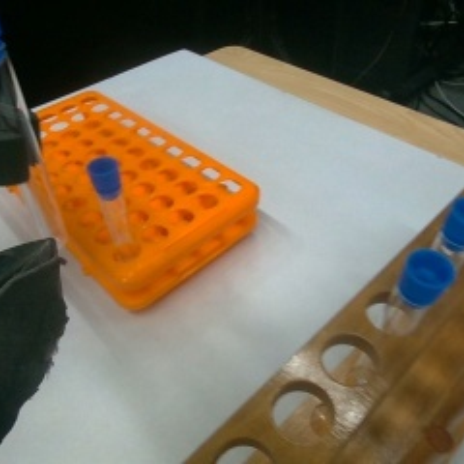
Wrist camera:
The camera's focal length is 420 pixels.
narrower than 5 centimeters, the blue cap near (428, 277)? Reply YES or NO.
YES

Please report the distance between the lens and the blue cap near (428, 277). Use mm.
approx. 147 millimeters

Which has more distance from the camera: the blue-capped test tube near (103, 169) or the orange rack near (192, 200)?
the orange rack

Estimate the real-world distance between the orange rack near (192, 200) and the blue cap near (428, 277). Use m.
approx. 0.182 meters

